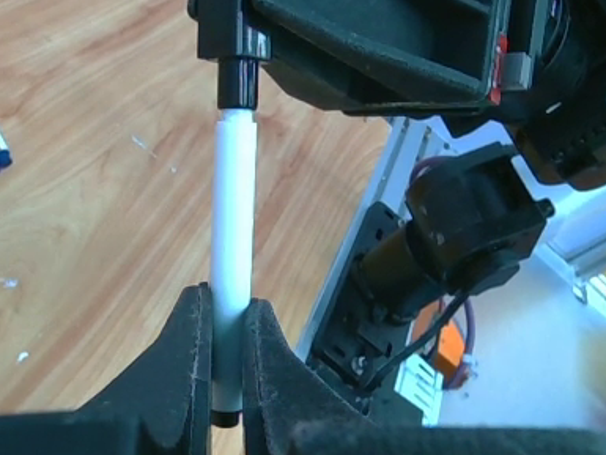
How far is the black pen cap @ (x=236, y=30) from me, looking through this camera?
about 4.9in
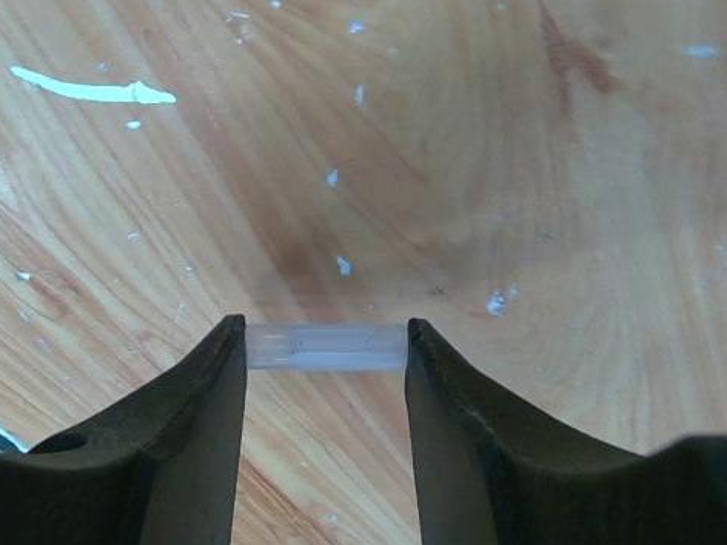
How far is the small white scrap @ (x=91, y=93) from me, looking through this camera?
about 4.8in
